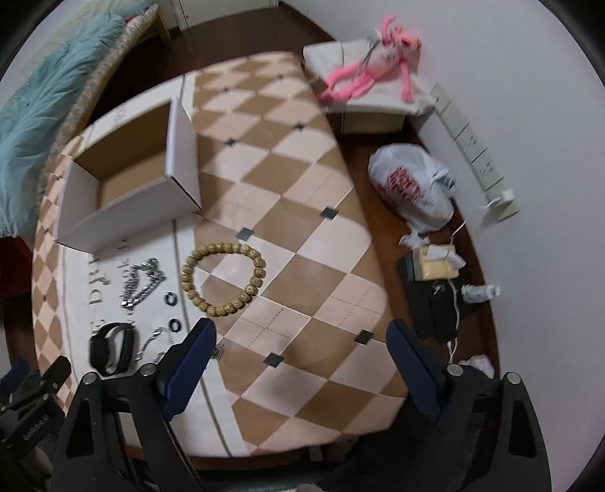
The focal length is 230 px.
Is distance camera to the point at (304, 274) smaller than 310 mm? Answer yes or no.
yes

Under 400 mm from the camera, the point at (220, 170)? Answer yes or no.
yes

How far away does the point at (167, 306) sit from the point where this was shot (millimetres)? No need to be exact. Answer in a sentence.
That's 203 mm.

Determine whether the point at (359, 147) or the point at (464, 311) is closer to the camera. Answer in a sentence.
Pretty sure it's the point at (464, 311).

